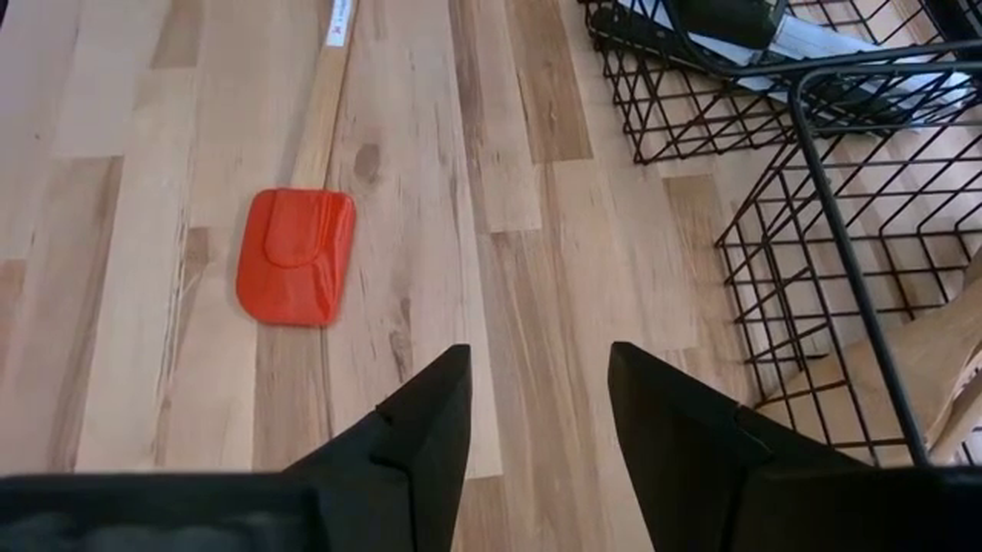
### How distant is the wooden spatula at pixel (936, 344) from the gripper fingertips?
0.268 metres

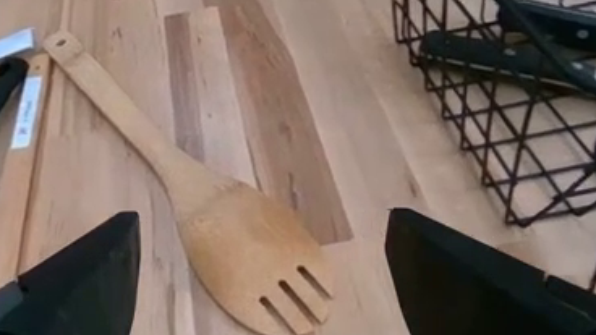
### How distant is the black-handled knife at pixel (585, 31) from the gripper fingertips?
0.315 metres

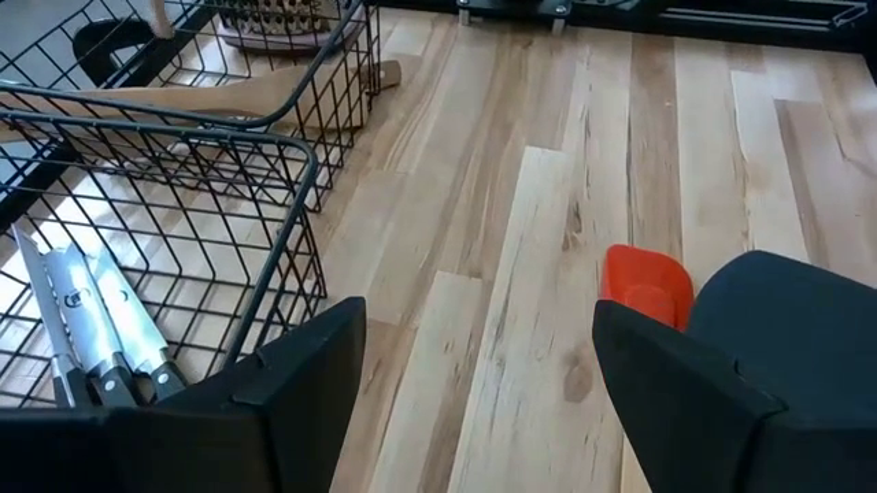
### How distant is the black handle at pixel (117, 381) from the gripper fingertips?
0.275 metres

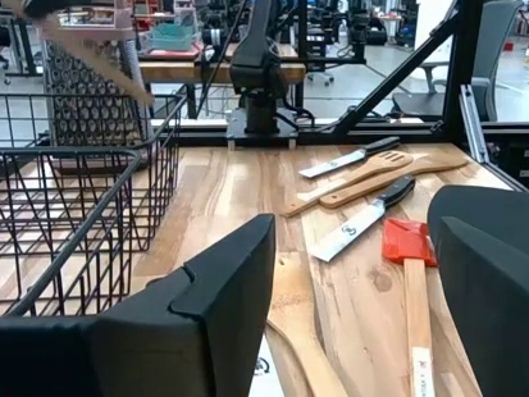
### How distant is the steel knife at pixel (351, 229) from the gripper fingertips?
0.365 metres

